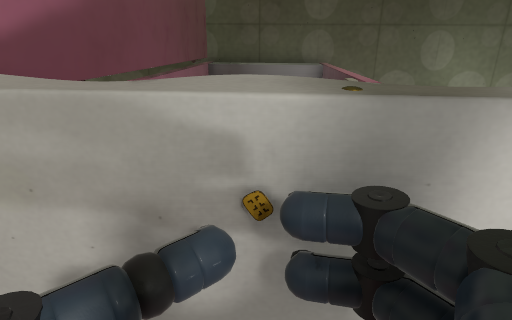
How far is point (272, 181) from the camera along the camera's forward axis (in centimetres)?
12.9

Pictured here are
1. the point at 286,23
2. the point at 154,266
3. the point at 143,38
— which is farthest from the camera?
the point at 286,23

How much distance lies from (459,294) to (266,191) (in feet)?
0.252

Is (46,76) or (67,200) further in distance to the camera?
(46,76)

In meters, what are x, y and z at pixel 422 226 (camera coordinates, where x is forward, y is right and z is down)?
(0.078, 0.040, 0.016)

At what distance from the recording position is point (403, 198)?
0.300 ft

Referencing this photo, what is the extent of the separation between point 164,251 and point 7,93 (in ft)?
0.295

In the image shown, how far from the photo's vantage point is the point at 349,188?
0.128m

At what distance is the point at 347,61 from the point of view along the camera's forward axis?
773mm

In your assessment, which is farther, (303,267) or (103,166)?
(103,166)

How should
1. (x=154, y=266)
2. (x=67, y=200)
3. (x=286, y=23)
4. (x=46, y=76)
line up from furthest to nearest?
(x=286, y=23), (x=46, y=76), (x=67, y=200), (x=154, y=266)

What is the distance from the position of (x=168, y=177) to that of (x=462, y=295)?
0.103 metres

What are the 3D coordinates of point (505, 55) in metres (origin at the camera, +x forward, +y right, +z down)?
(0.748, 0.576, -0.241)

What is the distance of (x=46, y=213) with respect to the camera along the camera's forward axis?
0.140 m

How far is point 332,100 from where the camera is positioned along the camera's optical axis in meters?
0.116

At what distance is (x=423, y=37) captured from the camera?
745 mm

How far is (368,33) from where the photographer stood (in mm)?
749

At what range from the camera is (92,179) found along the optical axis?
0.437 ft

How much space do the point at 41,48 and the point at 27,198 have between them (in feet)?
0.378

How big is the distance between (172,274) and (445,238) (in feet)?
0.230

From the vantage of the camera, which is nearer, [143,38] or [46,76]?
[46,76]

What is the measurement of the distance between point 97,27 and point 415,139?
260mm

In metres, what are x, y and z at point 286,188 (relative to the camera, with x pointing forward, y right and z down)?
(0.129, 0.012, 0.011)
